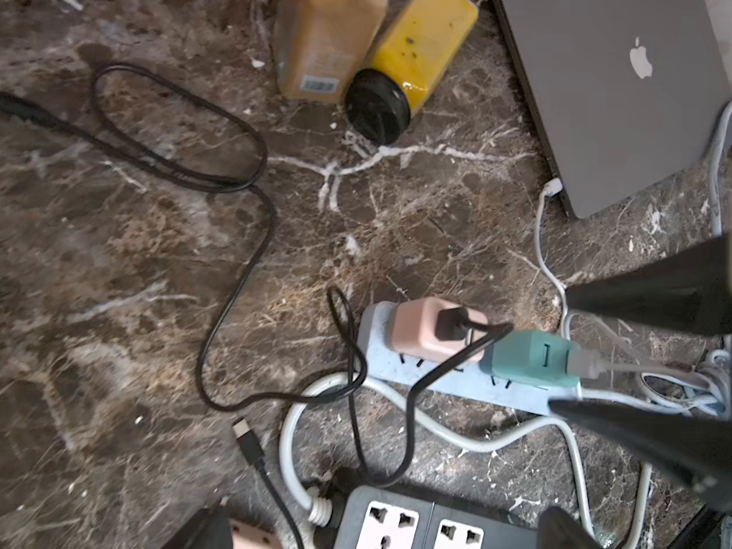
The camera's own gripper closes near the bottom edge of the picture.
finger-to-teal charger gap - 6.0in
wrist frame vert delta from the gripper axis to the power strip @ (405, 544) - Down: 5.1in
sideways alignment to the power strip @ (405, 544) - Right: 0.6in
